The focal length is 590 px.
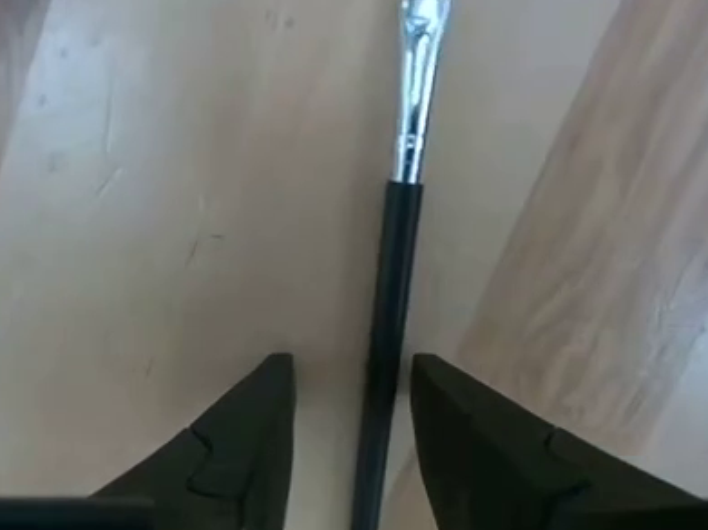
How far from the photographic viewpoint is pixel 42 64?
3.56 inches

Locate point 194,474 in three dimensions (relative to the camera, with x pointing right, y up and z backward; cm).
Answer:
(-1.7, -2.2, -6.1)

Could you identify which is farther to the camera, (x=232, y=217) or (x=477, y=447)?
(x=232, y=217)

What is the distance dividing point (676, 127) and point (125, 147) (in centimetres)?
9.8

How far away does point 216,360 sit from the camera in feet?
0.345

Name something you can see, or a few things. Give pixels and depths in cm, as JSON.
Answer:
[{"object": "dark-handled brush", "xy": [393, 257], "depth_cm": 10.5}]

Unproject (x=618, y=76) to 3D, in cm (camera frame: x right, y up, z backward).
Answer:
(4.6, 3.3, -10.8)

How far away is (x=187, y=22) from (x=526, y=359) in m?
0.086

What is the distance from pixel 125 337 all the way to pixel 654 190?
100 millimetres

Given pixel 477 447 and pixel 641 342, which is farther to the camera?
pixel 641 342

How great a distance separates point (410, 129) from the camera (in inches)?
4.05

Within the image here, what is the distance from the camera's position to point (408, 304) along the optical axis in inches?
4.31

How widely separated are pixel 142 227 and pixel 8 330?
1.18 inches

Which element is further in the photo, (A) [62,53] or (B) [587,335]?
(B) [587,335]

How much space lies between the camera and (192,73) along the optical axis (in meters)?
0.095

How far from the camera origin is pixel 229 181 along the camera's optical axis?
0.099 meters

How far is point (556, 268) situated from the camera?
0.113 m

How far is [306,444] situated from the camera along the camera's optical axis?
11.1 centimetres
